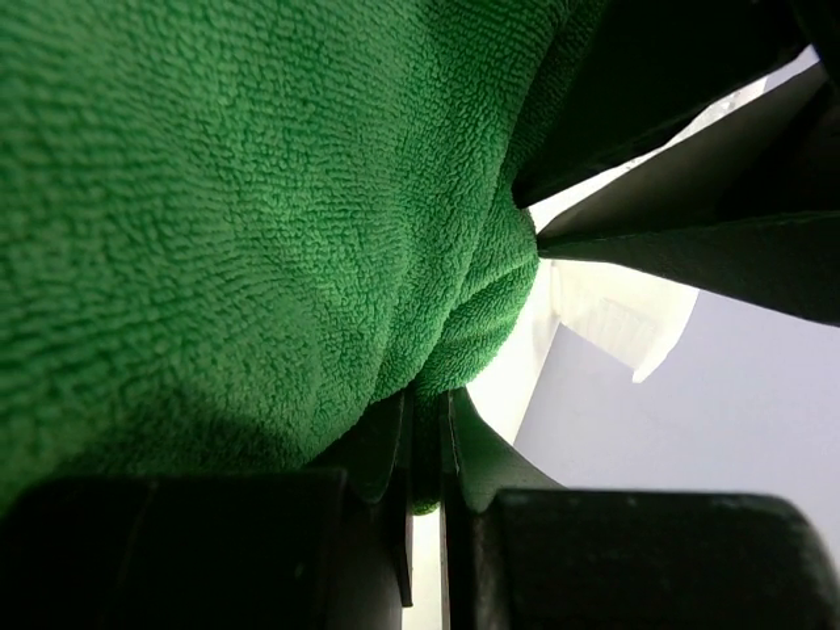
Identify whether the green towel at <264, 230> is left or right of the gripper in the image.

Left.

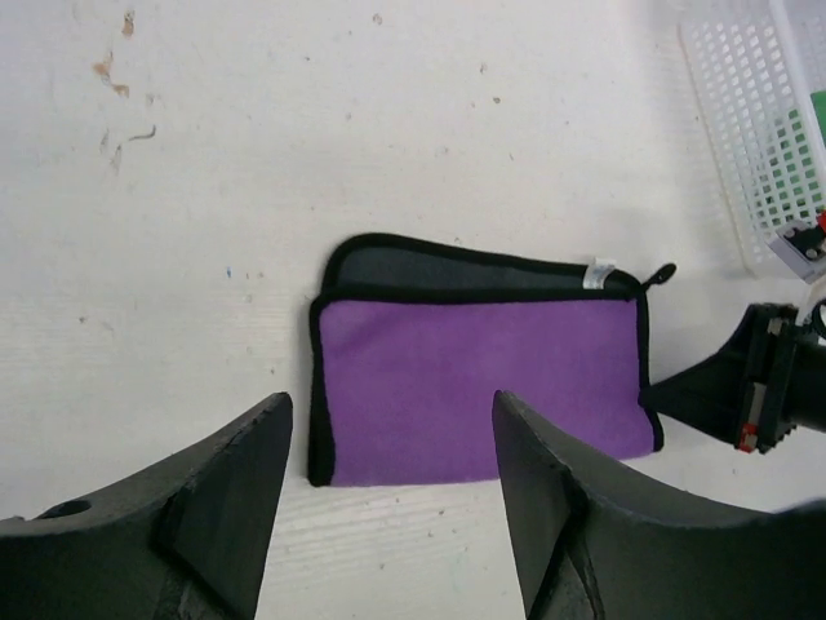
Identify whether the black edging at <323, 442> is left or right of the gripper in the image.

Left.

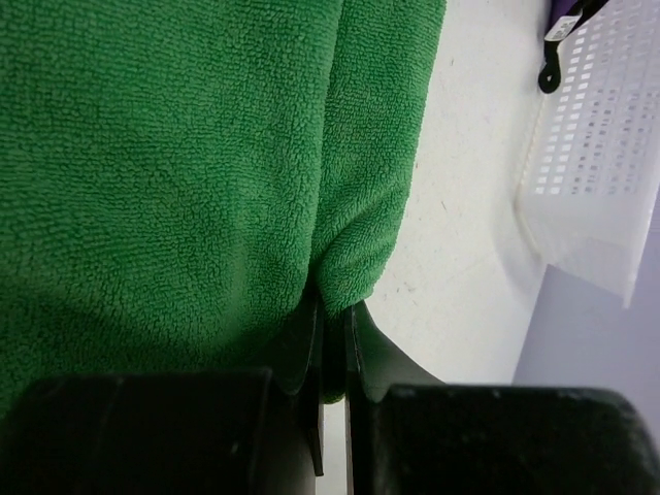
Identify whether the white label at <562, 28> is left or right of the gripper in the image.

Right.

